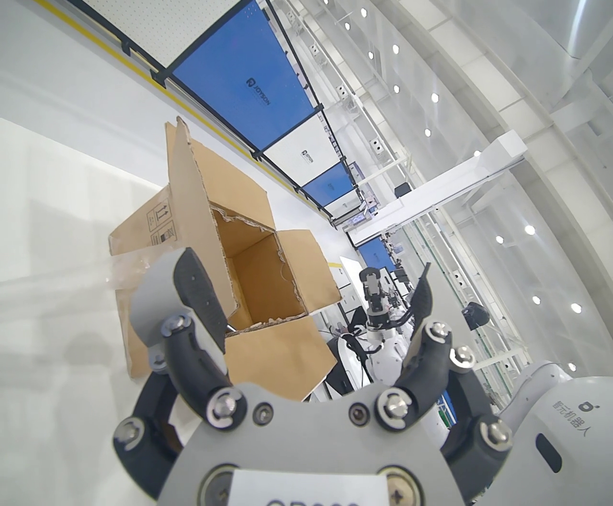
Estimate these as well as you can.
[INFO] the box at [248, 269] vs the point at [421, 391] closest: point at [421, 391]
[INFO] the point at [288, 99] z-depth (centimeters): 262.4
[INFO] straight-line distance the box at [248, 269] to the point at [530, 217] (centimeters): 672.6
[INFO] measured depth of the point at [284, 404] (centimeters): 6.1
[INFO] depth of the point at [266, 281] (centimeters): 53.2
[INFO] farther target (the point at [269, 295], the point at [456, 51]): point at [456, 51]
